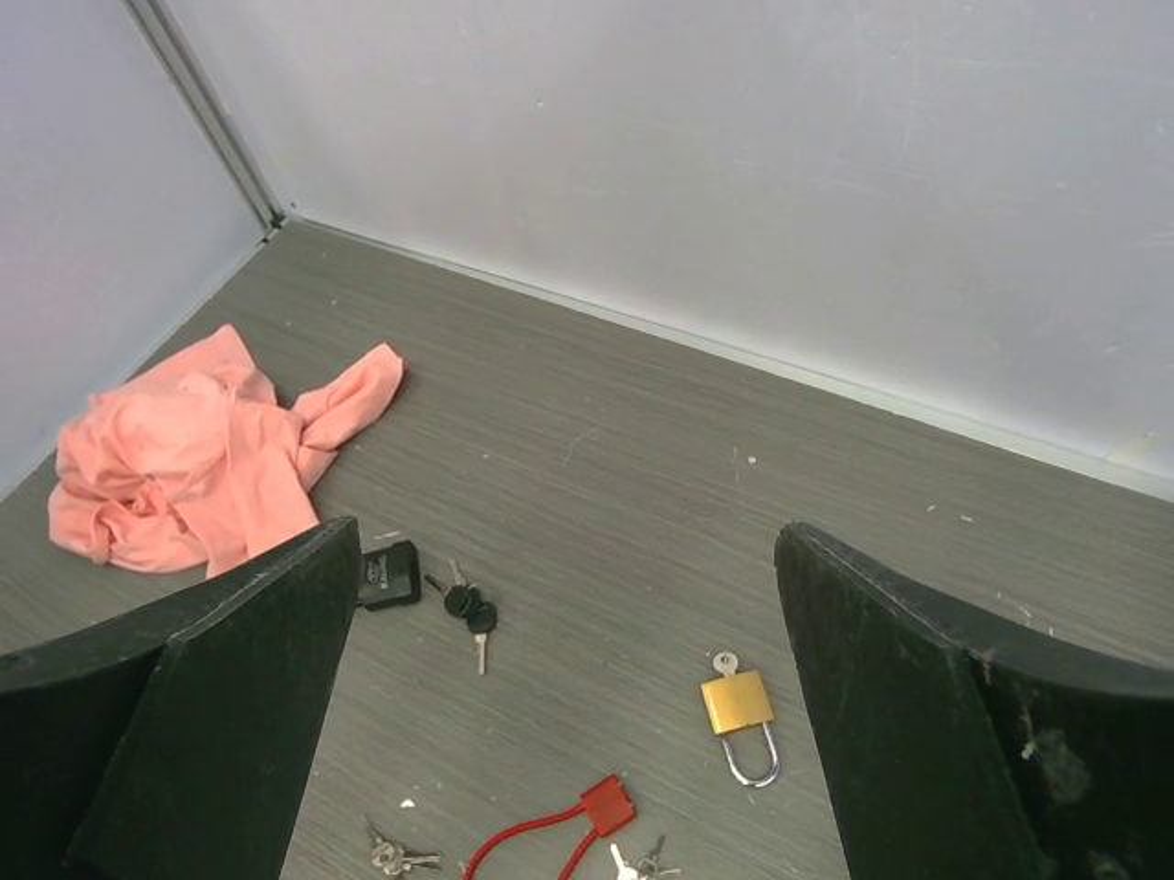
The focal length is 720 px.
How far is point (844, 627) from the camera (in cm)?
11.2
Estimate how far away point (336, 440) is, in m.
0.747
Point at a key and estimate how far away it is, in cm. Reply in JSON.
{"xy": [483, 618], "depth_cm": 63.0}
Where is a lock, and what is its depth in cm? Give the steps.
Location: (736, 697)
Edges: (719, 653), (766, 786)
Apparent size = sqrt((766 - 719)^2 + (786 - 653)^2) = 141 px
Real size: about 10.4 cm
Distance = focal length * real size / apparent size = 720 * 10.4 / 141 = 53.1 cm
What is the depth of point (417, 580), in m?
0.654
